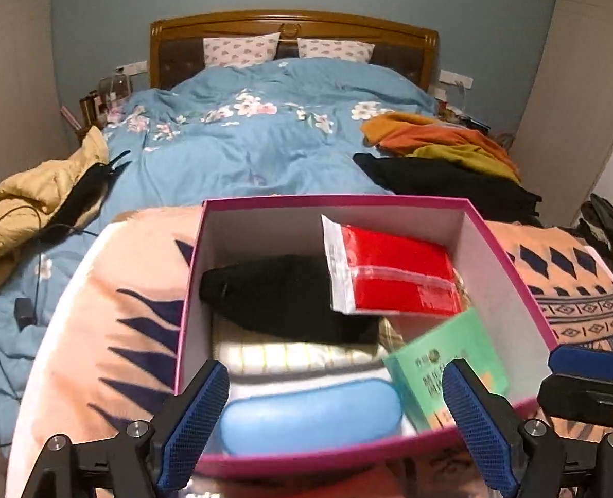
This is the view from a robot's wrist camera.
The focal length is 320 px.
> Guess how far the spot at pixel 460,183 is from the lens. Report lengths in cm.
73.3 cm.
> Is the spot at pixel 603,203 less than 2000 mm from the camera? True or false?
True.
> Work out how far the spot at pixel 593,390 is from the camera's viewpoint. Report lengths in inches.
2.9 in.
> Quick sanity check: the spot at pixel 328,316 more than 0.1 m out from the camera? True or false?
True.
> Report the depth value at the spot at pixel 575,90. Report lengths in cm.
125.7 cm.
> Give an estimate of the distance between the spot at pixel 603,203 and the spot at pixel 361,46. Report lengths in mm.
1535 mm.
